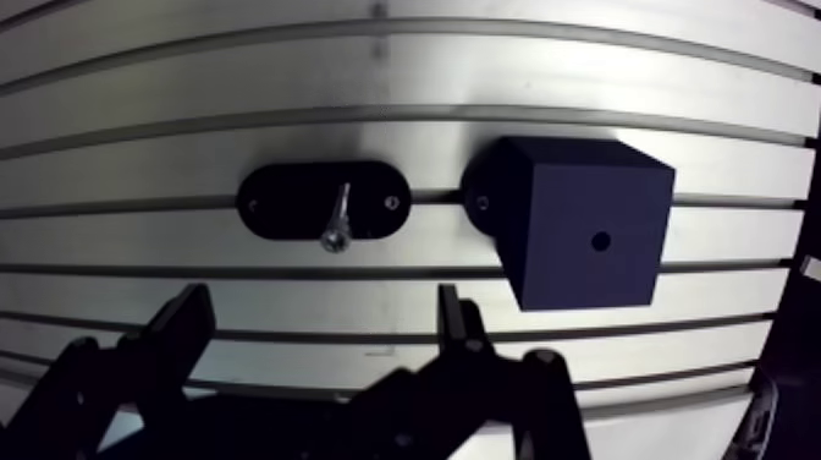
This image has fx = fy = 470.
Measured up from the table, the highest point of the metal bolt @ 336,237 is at 56 millimeters.
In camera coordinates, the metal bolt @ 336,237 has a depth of 234 millimeters.
